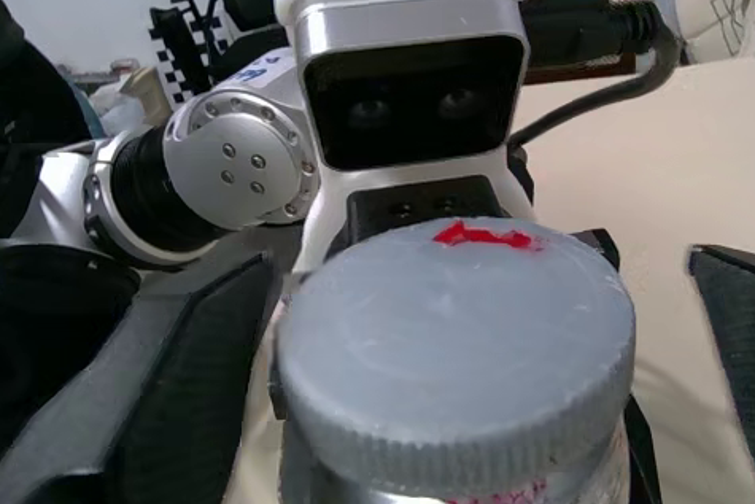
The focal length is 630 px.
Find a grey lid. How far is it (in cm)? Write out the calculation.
Position in the image: (461, 368)
Edge pixels: (278, 356), (633, 356)
Span in pixels = 633 − 278 = 355 px
Real span ≈ 4.3 cm
Depth = focal length × real span / span in pixels = 630 × 4.3 / 355 = 7.6 cm
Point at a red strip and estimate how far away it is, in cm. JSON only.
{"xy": [456, 234], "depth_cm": 9.6}
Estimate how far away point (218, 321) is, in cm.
7.7
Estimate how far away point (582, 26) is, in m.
0.14
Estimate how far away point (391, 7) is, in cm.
10.8
